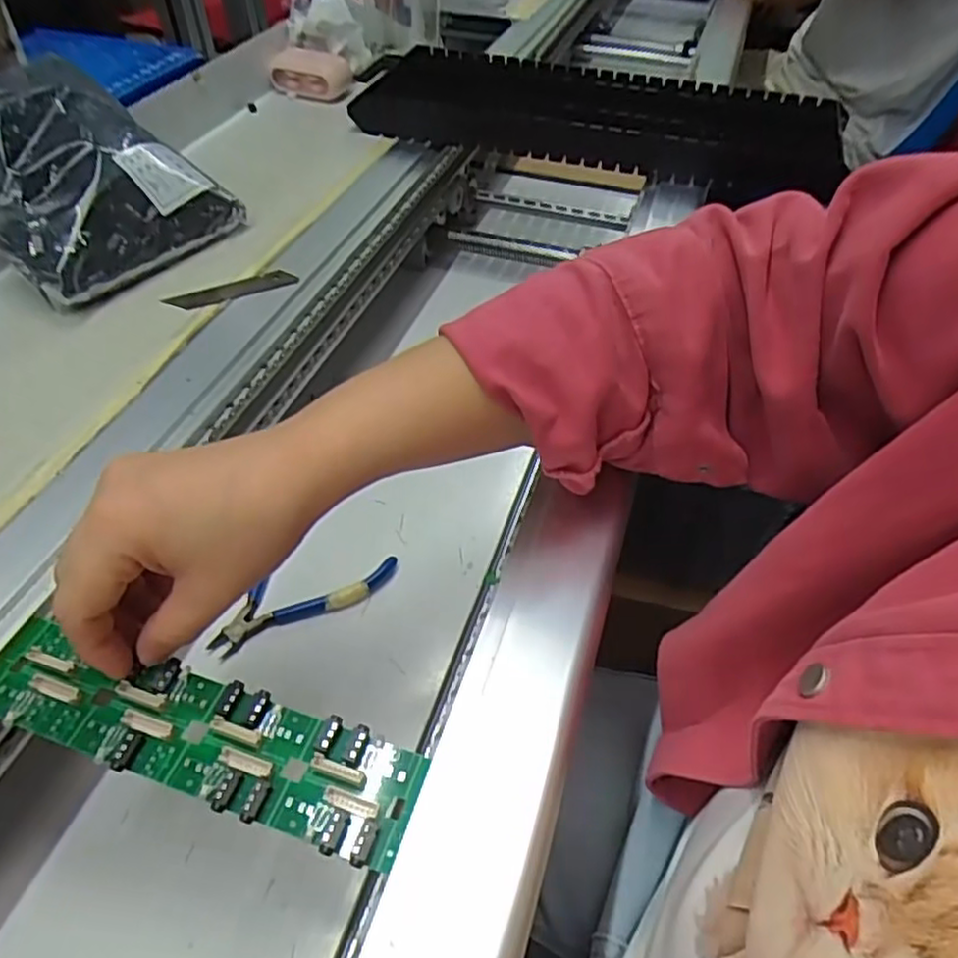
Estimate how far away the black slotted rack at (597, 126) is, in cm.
60.2
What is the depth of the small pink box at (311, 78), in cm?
63.7
